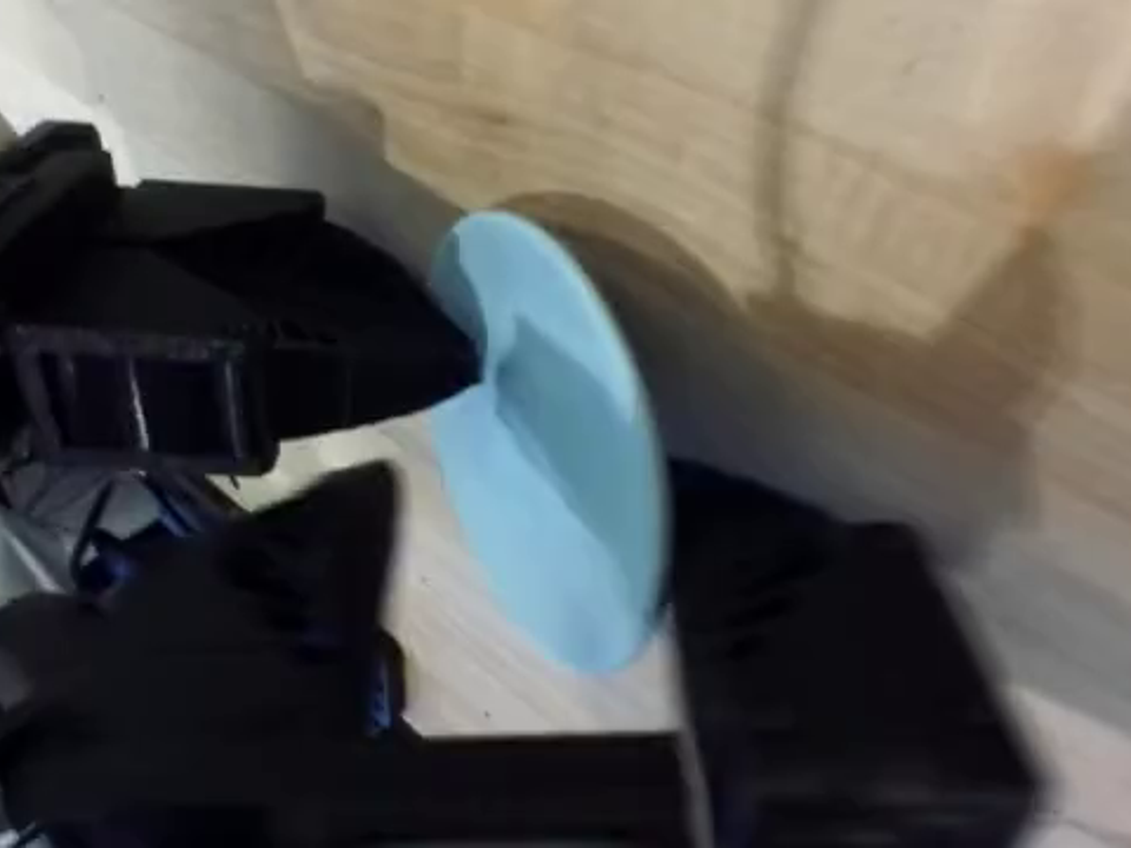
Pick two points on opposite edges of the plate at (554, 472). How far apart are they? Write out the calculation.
True size ≈ 11.0 cm
Edges: (477, 213), (615, 668)
Size in the image = √((615 - 477)² + (668 - 213)²) = 475 px
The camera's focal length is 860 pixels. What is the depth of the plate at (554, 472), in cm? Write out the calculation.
Depth = focal length × true size / size in the image = 860 × 11.0 / 475 = 19.9 cm
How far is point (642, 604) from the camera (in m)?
0.179
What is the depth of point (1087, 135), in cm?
12.5
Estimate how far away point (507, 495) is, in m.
0.239
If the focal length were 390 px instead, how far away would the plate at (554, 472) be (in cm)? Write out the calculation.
Depth = focal length × true size / size in the image = 390 × 11.0 / 475 = 9.0 cm
